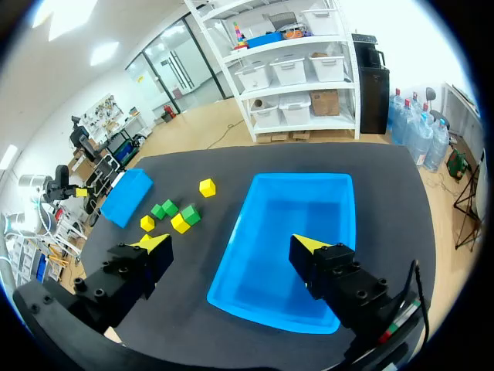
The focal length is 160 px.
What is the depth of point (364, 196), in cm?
24.2
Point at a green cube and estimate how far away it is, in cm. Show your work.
Location: (191, 216)
Endpoints: (185, 208), (196, 223)
Size in pixels = √((196 - 185)² + (223 - 208)²) = 19 px
Real size ≈ 4.3 cm
Depth = focal length · real size / size in pixels = 160 · 4.3 / 19 = 36.2 cm
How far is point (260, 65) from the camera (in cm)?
119.5
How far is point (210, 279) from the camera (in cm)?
26.1
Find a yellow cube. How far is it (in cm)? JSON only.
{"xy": [206, 185], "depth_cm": 39.7}
